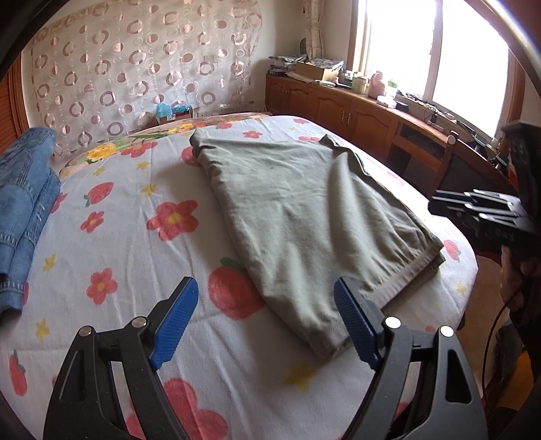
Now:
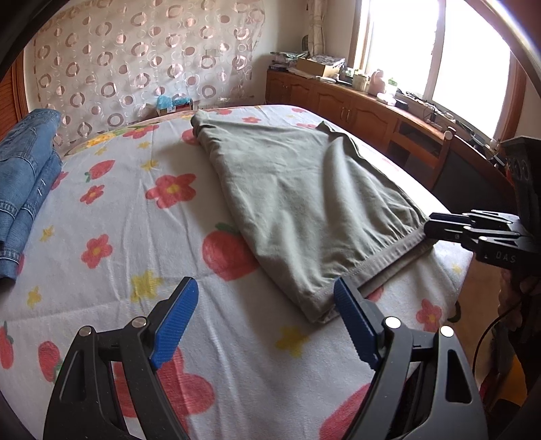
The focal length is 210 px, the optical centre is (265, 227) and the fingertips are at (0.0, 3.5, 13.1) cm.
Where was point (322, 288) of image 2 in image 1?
[330, 324]
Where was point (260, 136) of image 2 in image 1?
[262, 156]
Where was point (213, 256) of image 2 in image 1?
[220, 295]
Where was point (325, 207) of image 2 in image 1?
[331, 236]
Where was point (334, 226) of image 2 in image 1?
[341, 258]
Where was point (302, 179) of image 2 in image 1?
[307, 205]
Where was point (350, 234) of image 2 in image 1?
[358, 265]
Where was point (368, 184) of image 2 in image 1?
[374, 206]
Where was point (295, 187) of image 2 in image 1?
[300, 215]
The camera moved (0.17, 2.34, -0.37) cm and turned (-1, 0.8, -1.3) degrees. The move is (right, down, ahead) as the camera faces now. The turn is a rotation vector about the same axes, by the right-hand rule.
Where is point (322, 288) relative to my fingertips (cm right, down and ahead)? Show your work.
In image 1: (330, 324)
Lens distortion: too large to triangulate
Depth ≈ 12.0 cm
Right of the camera ≈ 3.4 cm
Down from the camera ≈ 3.7 cm
From the fingertips = (right, down, depth) - fingertips = (3.4, 3.7, 12.0) - (0.0, 3.5, 13.1) = (3.4, 0.2, -1.1) cm
Between the fingers? maybe
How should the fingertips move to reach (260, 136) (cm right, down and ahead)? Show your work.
In image 1: (262, 156)
Lens distortion: too large to triangulate
Depth ≈ 24.9 cm
Right of the camera ≈ -0.6 cm
Down from the camera ≈ -11.6 cm
From the fingertips = (right, down, depth) - fingertips = (-0.6, -11.6, 24.9) - (0.0, 3.5, 13.1) = (-0.6, -15.1, 11.8) cm
Between the fingers? no
